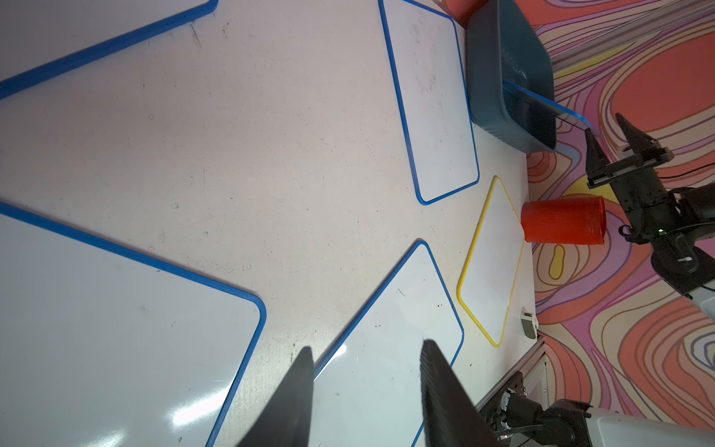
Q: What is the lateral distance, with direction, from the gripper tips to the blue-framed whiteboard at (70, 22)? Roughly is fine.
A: 19 cm to the left.
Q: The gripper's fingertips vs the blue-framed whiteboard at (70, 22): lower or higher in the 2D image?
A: Lower.
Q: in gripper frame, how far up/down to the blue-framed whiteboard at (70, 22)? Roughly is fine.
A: 12 cm up.
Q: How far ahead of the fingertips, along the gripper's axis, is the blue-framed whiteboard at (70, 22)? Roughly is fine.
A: ~14 cm.
